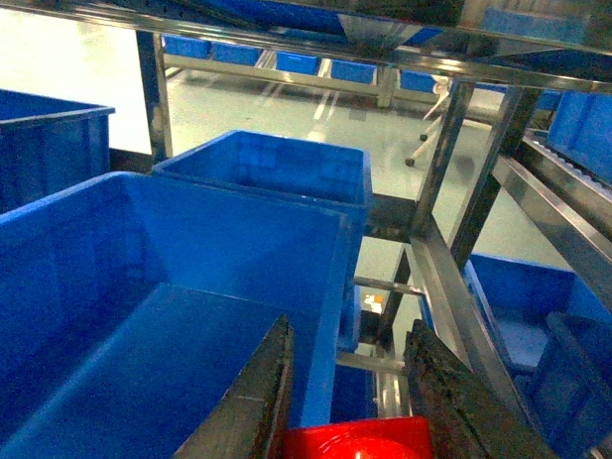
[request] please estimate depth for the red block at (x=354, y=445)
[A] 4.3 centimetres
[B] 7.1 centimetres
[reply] B
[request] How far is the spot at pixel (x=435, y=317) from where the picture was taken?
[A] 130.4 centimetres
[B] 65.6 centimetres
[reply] B
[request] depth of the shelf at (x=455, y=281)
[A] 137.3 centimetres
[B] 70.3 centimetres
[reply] B
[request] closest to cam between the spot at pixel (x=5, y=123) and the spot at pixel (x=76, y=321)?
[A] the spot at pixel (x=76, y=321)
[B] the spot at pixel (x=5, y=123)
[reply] A
